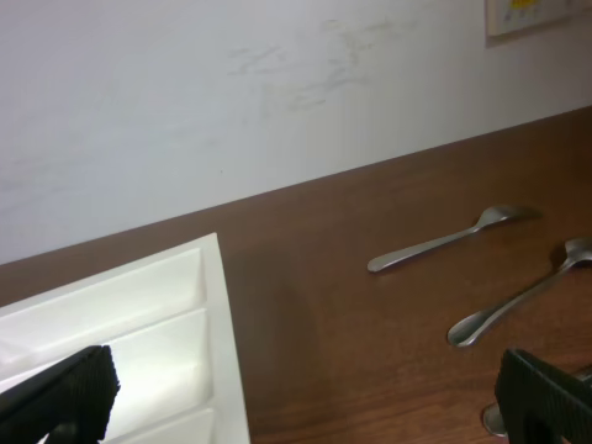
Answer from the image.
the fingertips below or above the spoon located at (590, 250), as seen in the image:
Below.
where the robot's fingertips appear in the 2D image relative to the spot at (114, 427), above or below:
Above.
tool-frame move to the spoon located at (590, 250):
Right: 249 millimeters, down: 96 millimeters, forward: 234 millimeters.
